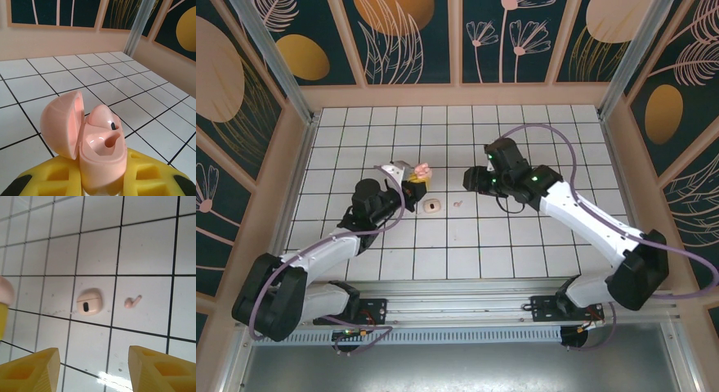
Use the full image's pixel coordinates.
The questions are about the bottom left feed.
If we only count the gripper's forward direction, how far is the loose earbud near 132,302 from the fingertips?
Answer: Estimated 18.8 cm.
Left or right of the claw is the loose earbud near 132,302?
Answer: Easy: right.
